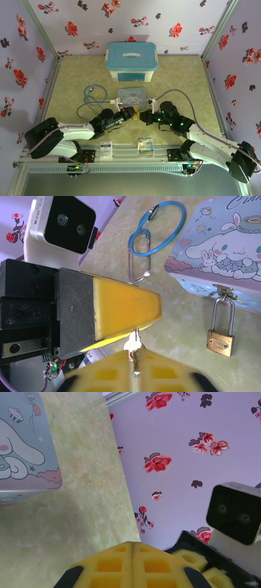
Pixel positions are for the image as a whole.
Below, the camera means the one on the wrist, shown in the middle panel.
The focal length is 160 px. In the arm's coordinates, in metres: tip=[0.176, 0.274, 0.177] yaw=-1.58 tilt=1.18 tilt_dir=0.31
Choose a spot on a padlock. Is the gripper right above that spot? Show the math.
Padlock: pixel (220, 341)
Where the gripper would land: (216, 383)
Offset right in the image ≈ 0.025 m
Offset up in the image ≈ 0.041 m
Image right, in the arm's axes = (cos(yaw), sin(yaw)) = (cos(-1.58), sin(-1.58)) = (-0.009, -1.000)
Image up, in the arm's axes = (-sin(yaw), cos(yaw)) = (1.000, -0.009)
Move = offset right × image right + offset up × image up = 0.025 × (-0.009, -1.000) + 0.041 × (1.000, -0.009) = (0.041, -0.025) m
New position = tip + move = (0.176, 0.274) + (0.041, -0.025) = (0.217, 0.249) m
Length of the move = √(0.041² + (-0.025)²) = 0.048 m
Lined up (within 0.02 m)? 0.048 ≥ 0.02, so no
